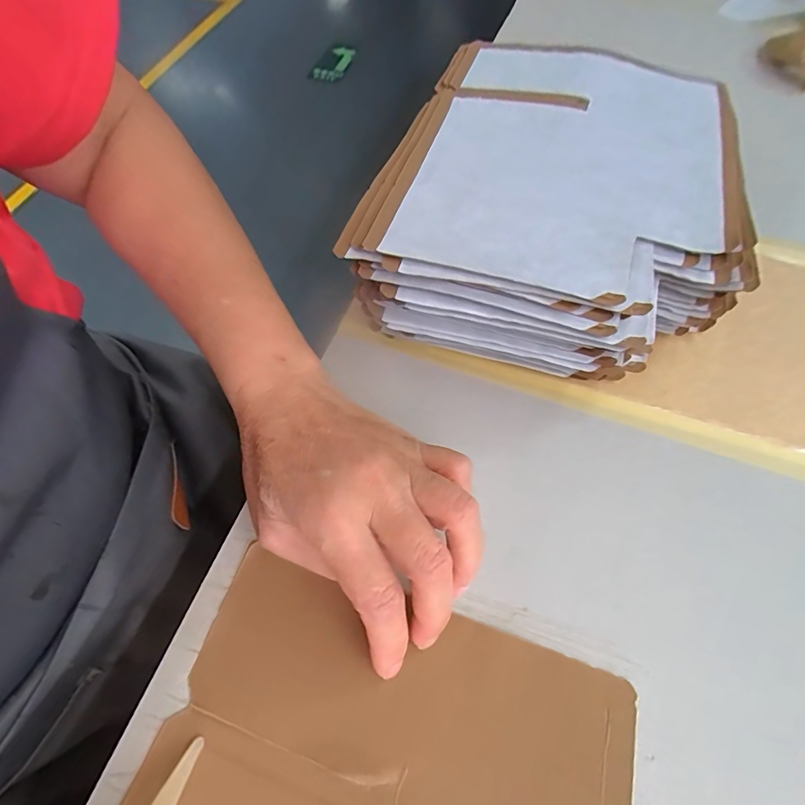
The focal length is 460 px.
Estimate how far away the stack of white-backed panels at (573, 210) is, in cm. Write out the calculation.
Edges: (336, 242), (757, 242)
Actual size ≈ 28.4 cm
Size in the image = 757 - 336 = 421 px
Distance = focal length · actual size / size in the image = 460 · 28.4 / 421 = 31.0 cm
